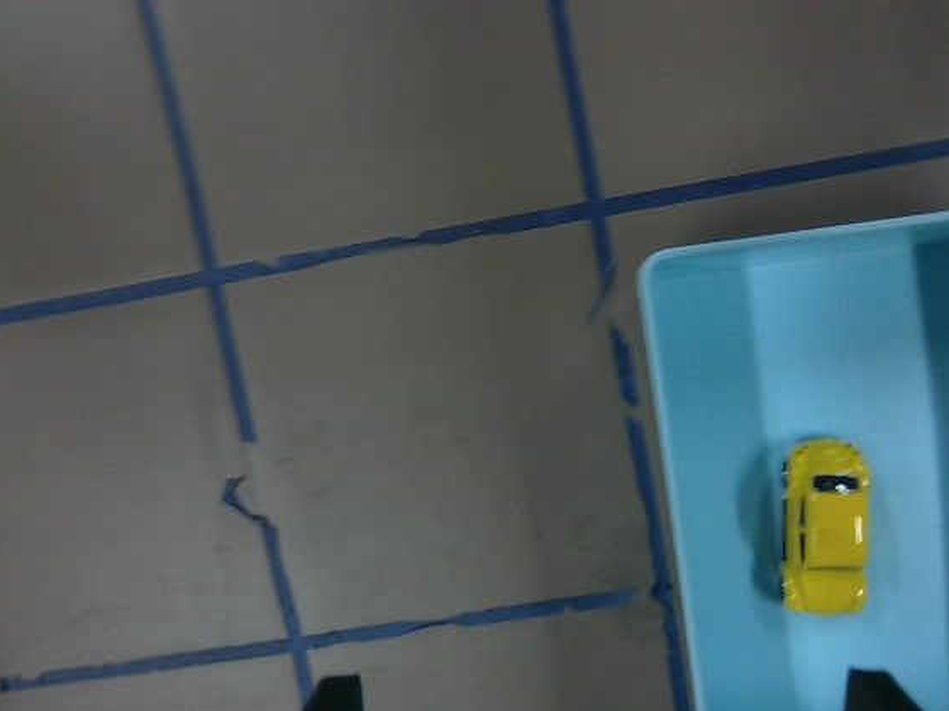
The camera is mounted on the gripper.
real length of the yellow beetle car? Use centimetres.
~10.3 cm
How far off is the yellow beetle car from whoever took this picture? Use centimetres.
~44.3 cm
